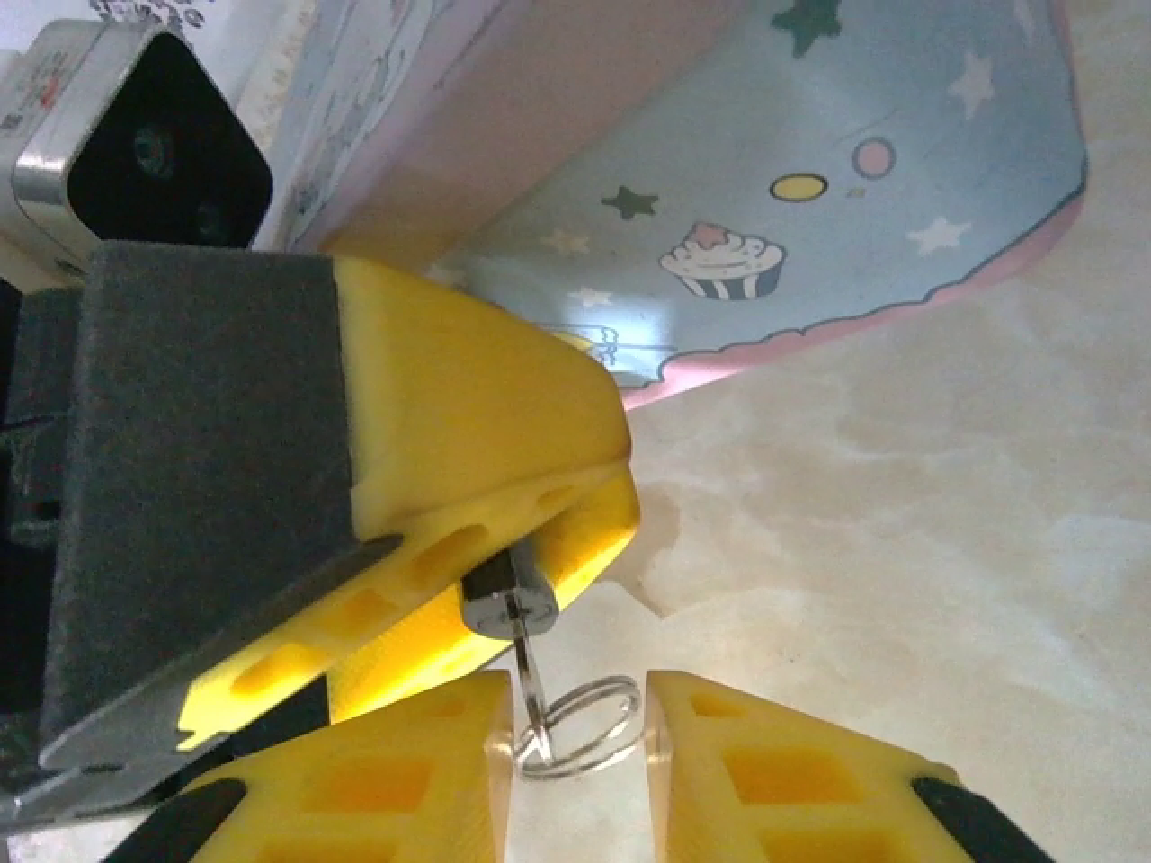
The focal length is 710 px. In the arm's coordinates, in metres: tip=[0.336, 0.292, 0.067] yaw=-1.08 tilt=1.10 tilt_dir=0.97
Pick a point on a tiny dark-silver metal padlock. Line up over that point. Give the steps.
Tiny dark-silver metal padlock: at (506, 596)
Going straight down, the gripper lands at: (580, 706)
Gap right in the picture: about -0.006 m
Gap up in the picture: about 0.014 m
Picture right, in the arm's axes = (cos(yaw), sin(yaw)) = (cos(-1.08), sin(-1.08)) = (0.471, -0.882)
Picture up, in the arm's axes = (-sin(yaw), cos(yaw)) = (0.882, 0.471)
Move = gap right * picture right + gap up * picture up = -0.006 * (0.471, -0.882) + 0.014 * (0.882, 0.471) = (0.010, 0.012) m
Goal = tip + move = (0.336, 0.292) + (0.010, 0.012) = (0.346, 0.304) m
Distance to move = sqrt(0.010^2 + 0.012^2) = 0.016 m
Lined up before the move (within 0.02 m)? 0.016 < 0.02, so yes
